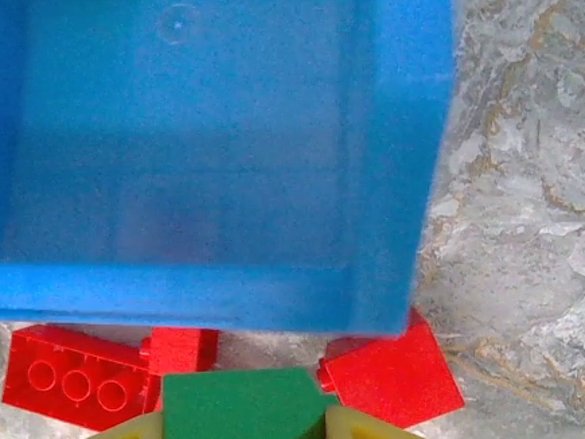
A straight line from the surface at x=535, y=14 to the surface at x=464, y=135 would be 52 millimetres long.
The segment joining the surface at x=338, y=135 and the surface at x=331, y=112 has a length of 10 millimetres.
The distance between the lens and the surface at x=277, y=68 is 215 millimetres.
